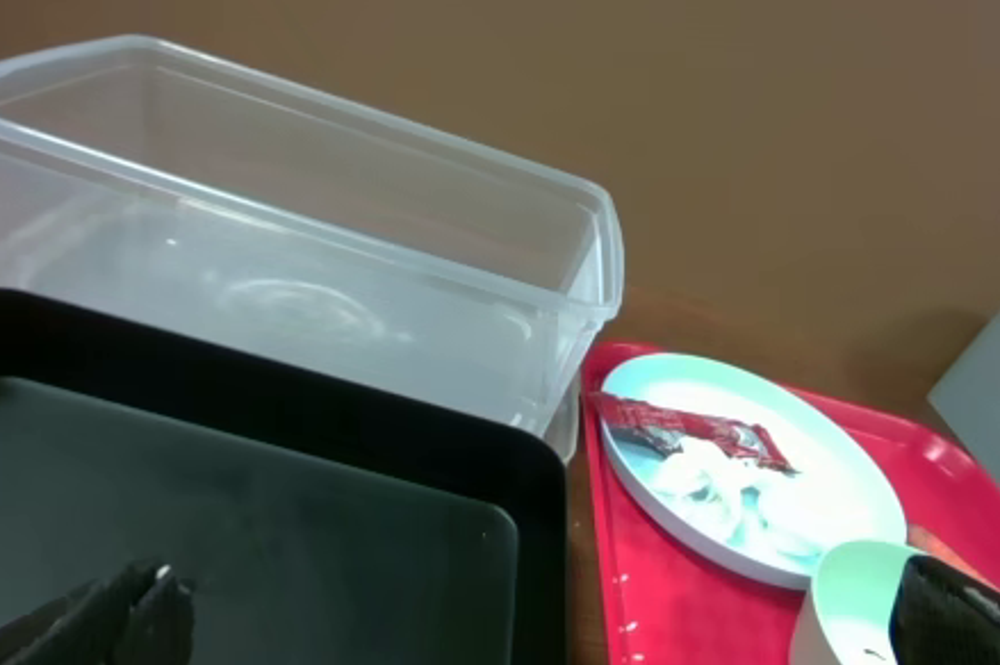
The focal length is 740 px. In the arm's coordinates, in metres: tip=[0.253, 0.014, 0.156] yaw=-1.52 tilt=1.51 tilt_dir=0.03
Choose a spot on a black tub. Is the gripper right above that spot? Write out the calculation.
Black tub: pixel (153, 518)
Where the gripper would land: below the image
Error right in the image ≈ -0.104 m
Error up in the image ≈ 0.147 m
Image right, in the arm's axes = (cos(yaw), sin(yaw)) = (cos(-1.52), sin(-1.52)) = (0.051, -0.999)
Image up, in the arm's axes = (-sin(yaw), cos(yaw)) = (0.999, 0.051)
Move = error right × image right + error up × image up = -0.104 × (0.051, -0.999) + 0.147 × (0.999, 0.051) = (0.142, 0.111) m
Goal = tip + move = (0.253, 0.014) + (0.142, 0.111) = (0.395, 0.125) m
Length of the move = √(0.142² + 0.111²) = 0.180 m
Lined up (within 0.02 m)? 0.180 ≥ 0.02, so no
